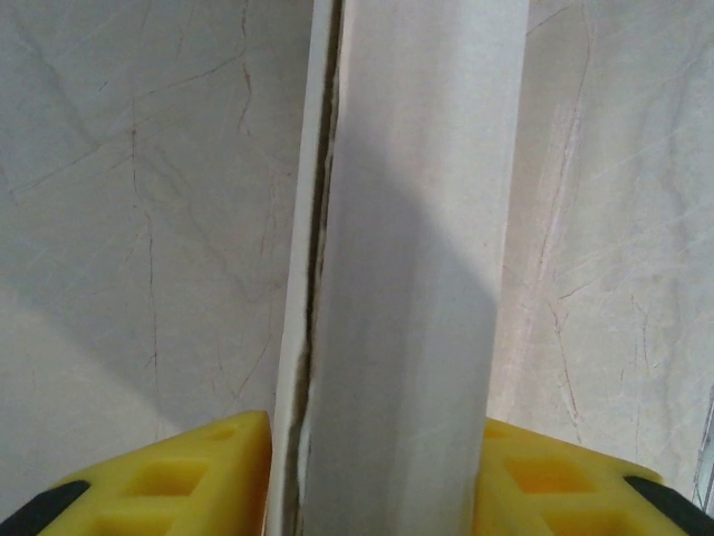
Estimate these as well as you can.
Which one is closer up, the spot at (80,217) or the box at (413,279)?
box at (413,279)

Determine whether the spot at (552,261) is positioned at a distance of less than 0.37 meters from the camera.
yes

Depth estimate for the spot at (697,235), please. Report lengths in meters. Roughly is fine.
0.20

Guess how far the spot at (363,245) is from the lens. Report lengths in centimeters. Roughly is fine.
7

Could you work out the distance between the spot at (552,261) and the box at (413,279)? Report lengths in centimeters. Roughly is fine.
15

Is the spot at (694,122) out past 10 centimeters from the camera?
yes

